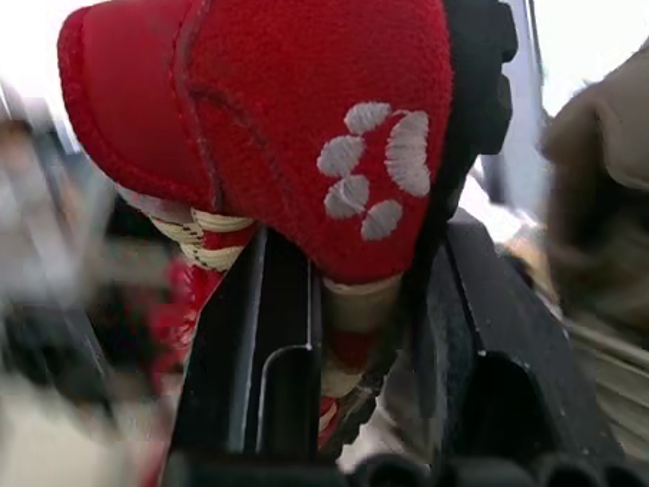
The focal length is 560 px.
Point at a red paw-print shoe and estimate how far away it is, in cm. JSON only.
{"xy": [310, 88], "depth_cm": 6.4}
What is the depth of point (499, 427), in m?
0.064
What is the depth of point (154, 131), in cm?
7.1
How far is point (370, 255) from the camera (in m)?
0.069
